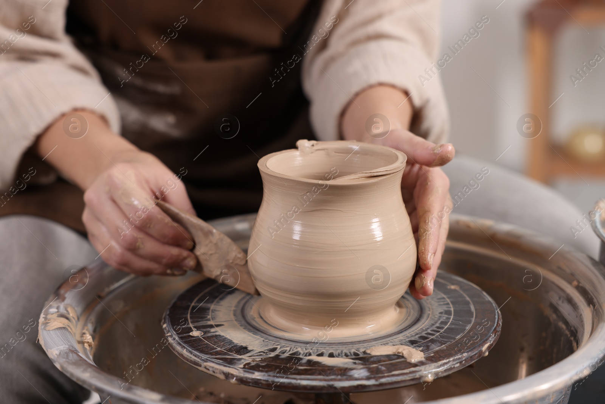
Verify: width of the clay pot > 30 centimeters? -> Nope
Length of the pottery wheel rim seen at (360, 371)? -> I'd guess 25.2 centimeters.
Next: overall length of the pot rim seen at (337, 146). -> Approximately 11.9 centimeters.
